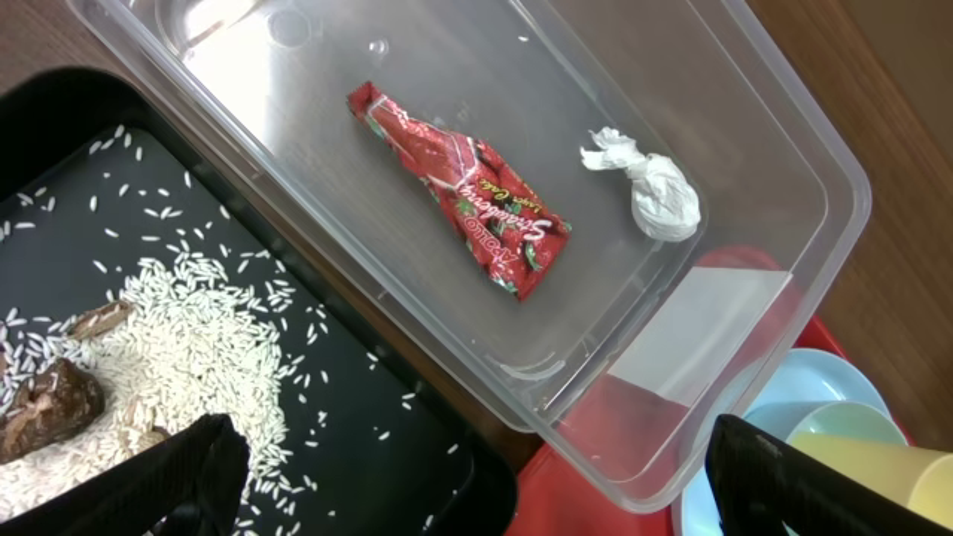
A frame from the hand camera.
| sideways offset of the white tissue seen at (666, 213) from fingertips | Right by 11 cm. |
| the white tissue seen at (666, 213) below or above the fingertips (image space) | Above. |
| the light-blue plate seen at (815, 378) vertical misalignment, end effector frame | Down by 14 cm. |
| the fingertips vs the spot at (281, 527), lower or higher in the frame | Higher. |
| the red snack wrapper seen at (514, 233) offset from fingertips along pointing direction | 17 cm. |
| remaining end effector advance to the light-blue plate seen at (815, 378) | 19 cm. |
